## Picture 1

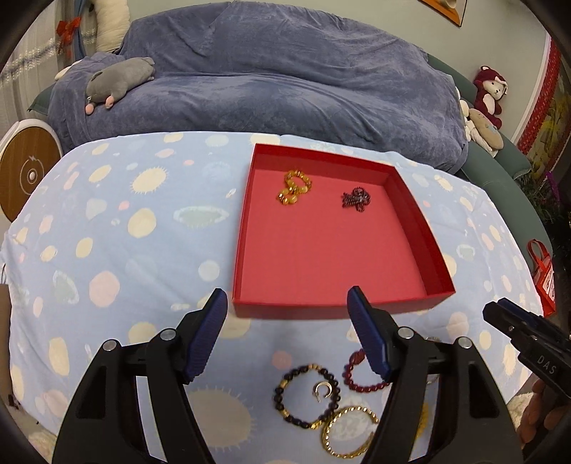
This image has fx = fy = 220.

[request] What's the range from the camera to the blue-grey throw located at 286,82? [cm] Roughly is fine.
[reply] 85
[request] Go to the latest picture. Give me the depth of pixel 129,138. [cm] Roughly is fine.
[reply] 38
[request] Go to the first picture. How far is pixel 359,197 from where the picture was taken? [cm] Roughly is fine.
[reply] 32
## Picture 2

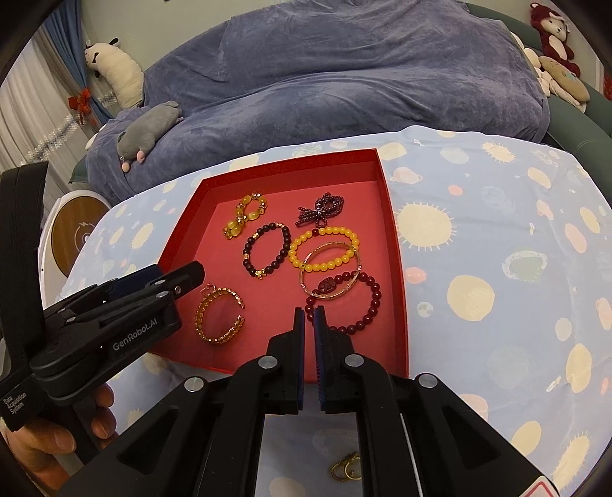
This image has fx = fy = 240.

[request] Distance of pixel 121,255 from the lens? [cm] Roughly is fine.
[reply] 35
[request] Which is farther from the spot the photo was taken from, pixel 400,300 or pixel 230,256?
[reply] pixel 230,256
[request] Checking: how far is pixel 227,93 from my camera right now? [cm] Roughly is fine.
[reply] 100
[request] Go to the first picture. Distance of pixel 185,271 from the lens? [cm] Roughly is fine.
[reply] 22
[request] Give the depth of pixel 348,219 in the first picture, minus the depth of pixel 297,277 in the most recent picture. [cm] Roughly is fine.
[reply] 8
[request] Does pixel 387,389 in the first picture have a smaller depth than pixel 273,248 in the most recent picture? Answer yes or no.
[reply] yes
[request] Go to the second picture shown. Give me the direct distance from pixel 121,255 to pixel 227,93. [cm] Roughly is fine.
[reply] 109
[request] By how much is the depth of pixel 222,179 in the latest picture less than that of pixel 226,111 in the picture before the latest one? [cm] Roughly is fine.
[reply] 42
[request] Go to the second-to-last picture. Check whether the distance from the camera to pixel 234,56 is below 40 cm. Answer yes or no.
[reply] no
